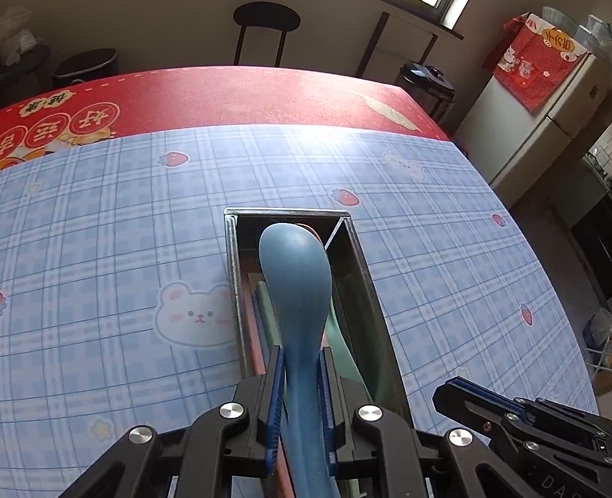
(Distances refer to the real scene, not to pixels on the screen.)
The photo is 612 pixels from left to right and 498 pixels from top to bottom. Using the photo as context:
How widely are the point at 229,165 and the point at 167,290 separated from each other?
14.7 cm

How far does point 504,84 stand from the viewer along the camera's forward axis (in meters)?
1.219

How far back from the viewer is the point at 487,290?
0.296 metres

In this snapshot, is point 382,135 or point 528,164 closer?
point 382,135

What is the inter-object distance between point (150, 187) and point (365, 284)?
0.679 ft

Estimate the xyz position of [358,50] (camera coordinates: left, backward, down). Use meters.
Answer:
(-0.253, -1.184, -0.951)

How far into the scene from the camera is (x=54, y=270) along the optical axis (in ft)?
0.576

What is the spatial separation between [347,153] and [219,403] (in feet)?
1.016

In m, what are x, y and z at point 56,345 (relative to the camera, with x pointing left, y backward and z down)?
(0.175, -0.147, 0.063)

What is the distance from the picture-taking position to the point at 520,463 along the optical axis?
0.071m

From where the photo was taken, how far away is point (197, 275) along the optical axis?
212 mm

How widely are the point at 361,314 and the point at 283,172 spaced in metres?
0.172

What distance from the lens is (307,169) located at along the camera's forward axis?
1.042 ft

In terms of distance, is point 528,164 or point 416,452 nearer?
point 416,452

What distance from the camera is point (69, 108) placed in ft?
0.956

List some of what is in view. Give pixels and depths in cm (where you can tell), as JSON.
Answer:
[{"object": "fridge", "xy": [540, 115]}, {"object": "bin", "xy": [428, 84], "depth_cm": 102.8}, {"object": "red mat", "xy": [229, 95], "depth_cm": 37.6}, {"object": "blue spoon", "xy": [296, 294], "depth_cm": 12.6}, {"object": "stool", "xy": [266, 14]}, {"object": "long metal utensil box", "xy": [367, 304], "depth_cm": 19.6}]

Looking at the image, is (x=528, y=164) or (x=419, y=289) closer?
(x=419, y=289)

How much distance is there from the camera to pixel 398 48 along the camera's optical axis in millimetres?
1208
